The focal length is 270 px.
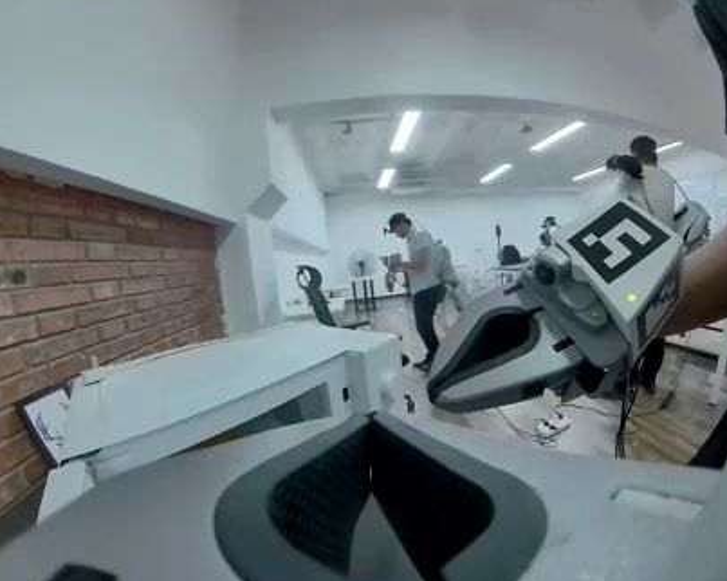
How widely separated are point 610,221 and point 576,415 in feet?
6.354

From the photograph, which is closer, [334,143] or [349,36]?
[349,36]

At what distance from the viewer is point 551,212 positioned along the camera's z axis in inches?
183.35

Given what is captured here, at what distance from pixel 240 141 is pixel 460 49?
1.569 m

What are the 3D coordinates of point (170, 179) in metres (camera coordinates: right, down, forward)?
(-0.672, -0.375, 0.789)

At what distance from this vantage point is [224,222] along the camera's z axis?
1293mm

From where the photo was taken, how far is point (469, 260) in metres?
4.835

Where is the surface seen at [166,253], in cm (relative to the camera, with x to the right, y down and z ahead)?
(-78.7, -13.9, 95.3)

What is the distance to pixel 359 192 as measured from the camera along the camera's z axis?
4799mm

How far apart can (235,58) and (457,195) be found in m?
4.351

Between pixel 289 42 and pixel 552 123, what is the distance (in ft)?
12.568

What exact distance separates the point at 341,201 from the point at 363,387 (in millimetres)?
4789

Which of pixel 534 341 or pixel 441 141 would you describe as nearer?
pixel 534 341

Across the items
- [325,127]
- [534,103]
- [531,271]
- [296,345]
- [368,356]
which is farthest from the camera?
[325,127]

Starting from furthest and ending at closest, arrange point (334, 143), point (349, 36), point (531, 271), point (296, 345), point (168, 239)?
point (334, 143), point (349, 36), point (168, 239), point (296, 345), point (531, 271)

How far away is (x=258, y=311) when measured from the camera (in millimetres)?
1450

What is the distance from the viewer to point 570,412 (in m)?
1.446

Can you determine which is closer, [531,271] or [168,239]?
[531,271]

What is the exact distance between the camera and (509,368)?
159 mm

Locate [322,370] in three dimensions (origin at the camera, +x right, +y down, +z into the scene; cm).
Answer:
(-5.7, 11.0, 36.3)

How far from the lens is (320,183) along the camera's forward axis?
4540 millimetres

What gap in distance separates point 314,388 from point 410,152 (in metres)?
4.597

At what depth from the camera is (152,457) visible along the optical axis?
19.9cm
